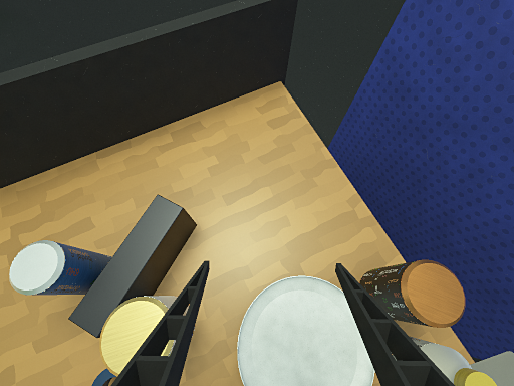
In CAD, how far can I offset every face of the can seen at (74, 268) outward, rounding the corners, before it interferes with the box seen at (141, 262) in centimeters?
1.2 centimeters
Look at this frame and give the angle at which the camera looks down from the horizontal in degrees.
69 deg
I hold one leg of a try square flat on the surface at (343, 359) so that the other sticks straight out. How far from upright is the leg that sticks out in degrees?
0 deg
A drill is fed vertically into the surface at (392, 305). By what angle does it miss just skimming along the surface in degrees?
0 deg
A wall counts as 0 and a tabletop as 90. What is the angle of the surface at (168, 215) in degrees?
90 deg
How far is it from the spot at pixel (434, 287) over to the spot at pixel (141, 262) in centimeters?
32.2 centimeters
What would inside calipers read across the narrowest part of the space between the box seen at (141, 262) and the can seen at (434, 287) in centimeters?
26.2 centimeters
